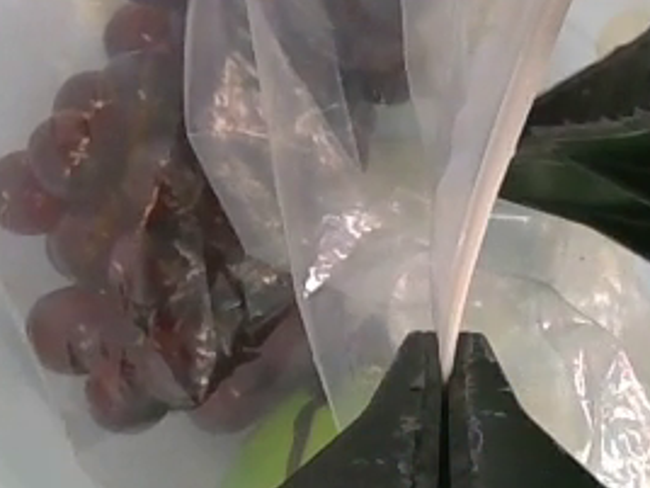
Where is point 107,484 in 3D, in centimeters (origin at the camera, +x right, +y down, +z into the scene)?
(-5.5, 6.1, 24.7)

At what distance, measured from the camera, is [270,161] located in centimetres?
22.9

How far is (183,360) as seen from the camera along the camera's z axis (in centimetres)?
23.1

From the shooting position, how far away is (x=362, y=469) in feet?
0.294

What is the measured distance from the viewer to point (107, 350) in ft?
0.768

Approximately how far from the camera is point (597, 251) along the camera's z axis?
0.279m

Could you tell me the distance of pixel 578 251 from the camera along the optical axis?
0.910 feet

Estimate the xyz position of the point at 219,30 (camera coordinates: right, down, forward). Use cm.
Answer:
(-2.6, -5.3, 23.7)

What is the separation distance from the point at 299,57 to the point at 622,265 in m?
0.121

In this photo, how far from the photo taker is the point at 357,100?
0.765ft

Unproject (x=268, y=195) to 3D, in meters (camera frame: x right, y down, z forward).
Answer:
(-0.013, -0.012, 0.229)

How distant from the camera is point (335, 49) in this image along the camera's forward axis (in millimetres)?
235

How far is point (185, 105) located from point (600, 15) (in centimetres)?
13.9

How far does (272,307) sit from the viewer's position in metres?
0.235

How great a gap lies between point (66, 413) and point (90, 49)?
96 millimetres
